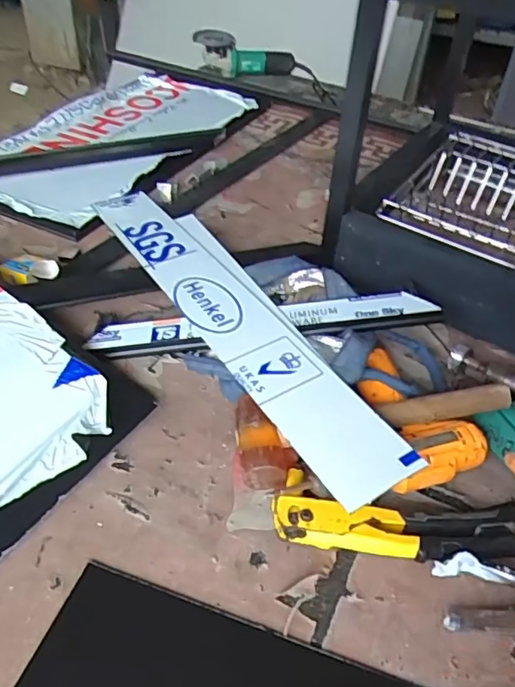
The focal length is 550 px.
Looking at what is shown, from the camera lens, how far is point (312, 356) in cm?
61.2

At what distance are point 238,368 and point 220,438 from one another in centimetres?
8.2

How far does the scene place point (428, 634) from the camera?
0.472m

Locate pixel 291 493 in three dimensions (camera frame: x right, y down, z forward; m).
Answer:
(0.033, 0.146, 0.536)

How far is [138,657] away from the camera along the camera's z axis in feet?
1.454

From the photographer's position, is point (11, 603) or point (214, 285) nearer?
point (11, 603)

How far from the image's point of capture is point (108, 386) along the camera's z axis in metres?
0.624

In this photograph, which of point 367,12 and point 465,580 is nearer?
point 465,580

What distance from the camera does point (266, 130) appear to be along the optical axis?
4.053 ft

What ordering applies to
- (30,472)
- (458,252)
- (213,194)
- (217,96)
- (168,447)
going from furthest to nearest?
1. (217,96)
2. (213,194)
3. (458,252)
4. (168,447)
5. (30,472)

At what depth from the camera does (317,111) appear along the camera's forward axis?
131.6 cm

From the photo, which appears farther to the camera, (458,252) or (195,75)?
(195,75)

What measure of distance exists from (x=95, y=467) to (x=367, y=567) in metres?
0.285

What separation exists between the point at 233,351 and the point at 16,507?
0.269 metres

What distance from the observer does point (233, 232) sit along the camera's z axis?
932 mm

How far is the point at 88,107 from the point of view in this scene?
1209 millimetres

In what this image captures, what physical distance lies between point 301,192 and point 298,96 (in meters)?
0.485

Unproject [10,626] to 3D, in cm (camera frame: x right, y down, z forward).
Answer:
(-20.4, 23.4, 45.6)

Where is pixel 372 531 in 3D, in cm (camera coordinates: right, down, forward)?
(10.7, 17.5, 51.1)

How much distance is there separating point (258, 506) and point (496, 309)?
379mm

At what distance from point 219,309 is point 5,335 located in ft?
0.815

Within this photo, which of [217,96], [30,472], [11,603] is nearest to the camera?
[11,603]

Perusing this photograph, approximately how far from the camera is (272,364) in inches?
23.82
